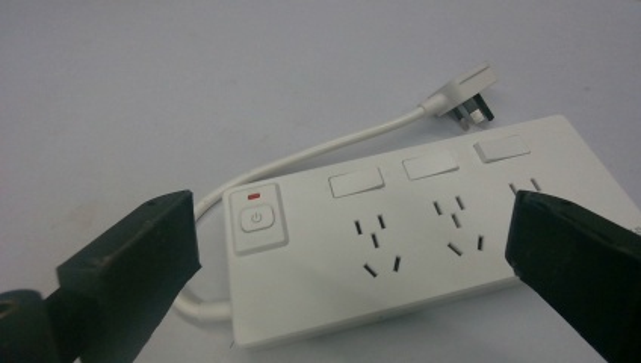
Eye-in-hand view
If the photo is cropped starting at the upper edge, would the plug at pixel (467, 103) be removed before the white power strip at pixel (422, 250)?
yes
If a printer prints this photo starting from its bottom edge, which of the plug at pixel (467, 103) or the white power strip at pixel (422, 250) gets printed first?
the white power strip
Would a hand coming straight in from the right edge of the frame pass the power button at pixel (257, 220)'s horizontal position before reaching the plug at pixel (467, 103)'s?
no
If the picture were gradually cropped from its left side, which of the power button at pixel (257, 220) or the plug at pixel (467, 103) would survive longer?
the plug
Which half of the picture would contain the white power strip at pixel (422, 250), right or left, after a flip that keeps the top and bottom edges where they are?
left
